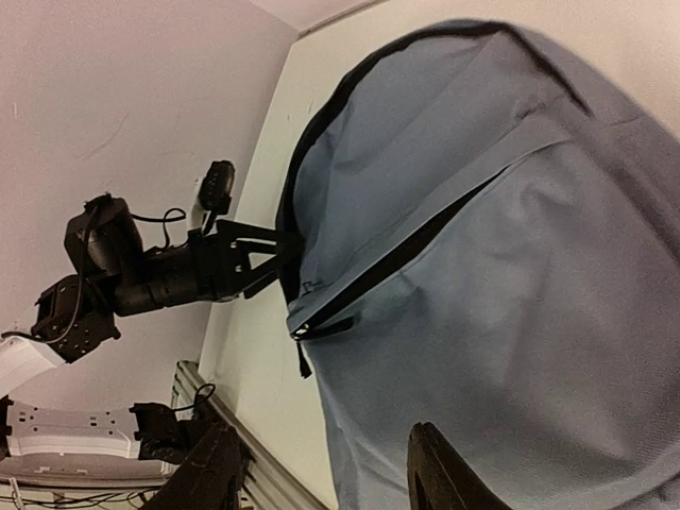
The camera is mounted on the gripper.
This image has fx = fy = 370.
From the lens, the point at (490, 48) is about 0.215 m away.
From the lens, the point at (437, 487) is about 0.073 m away.
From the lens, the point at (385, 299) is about 0.218 m away.
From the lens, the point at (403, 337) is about 0.200 m away.
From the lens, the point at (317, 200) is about 0.343 m away.
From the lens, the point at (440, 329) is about 0.185 m away.
